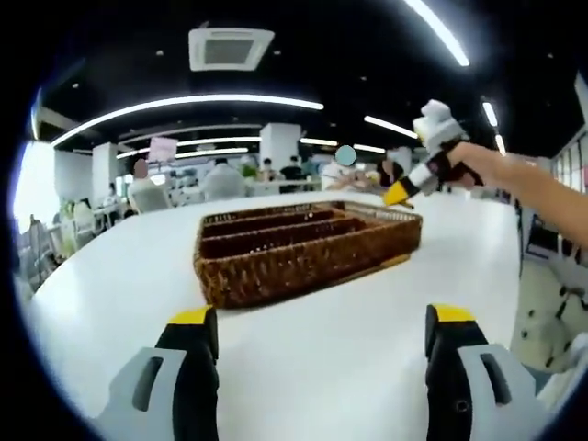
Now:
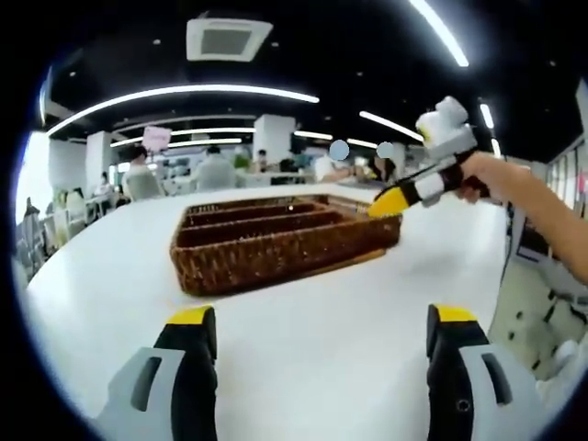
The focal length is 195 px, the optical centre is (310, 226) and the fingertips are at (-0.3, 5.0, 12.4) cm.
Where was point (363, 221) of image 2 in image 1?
[388, 226]
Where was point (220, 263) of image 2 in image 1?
[250, 274]
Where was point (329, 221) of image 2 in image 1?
[351, 228]
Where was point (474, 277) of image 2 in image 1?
[492, 277]
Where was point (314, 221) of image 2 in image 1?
[337, 228]
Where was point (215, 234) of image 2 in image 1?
[238, 244]
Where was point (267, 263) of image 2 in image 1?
[298, 272]
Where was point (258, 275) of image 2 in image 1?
[288, 285]
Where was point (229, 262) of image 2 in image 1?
[259, 273]
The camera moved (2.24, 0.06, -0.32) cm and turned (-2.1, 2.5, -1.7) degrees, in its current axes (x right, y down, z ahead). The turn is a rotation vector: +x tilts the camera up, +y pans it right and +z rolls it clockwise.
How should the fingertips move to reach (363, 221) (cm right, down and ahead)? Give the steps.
Same point in image 1: (388, 226)
Lens distortion: too large to triangulate
Estimated depth ≈ 25.9 cm
Right of the camera ≈ 7.2 cm
Down from the camera ≈ -0.6 cm
From the fingertips = (right, down, depth) − fingertips = (7.2, -0.6, 25.9) − (-0.3, 5.0, 12.4) = (7.5, -5.6, 13.5) cm
If I closed now, would that point be between the fingertips? no
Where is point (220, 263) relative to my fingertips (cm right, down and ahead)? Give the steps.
Same point in image 1: (250, 274)
Lens distortion: too large to triangulate
Estimated depth ≈ 17.0 cm
Right of the camera ≈ -8.6 cm
Down from the camera ≈ 3.5 cm
From the fingertips = (right, down, depth) − fingertips = (-8.6, 3.5, 17.0) − (-0.3, 5.0, 12.4) = (-8.3, -1.5, 4.6) cm
If I closed now, would that point be between the fingertips? no
